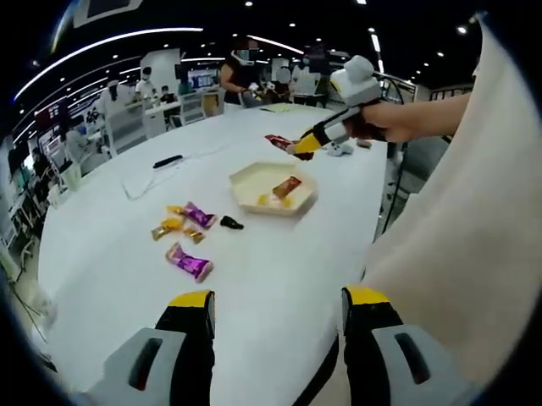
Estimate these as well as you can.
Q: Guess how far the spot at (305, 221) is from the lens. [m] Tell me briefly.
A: It's roughly 0.376 metres from the lens.
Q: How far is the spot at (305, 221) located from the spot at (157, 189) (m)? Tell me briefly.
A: Estimated: 0.415 metres.
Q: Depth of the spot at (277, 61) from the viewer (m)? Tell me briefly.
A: It's about 3.929 metres away.
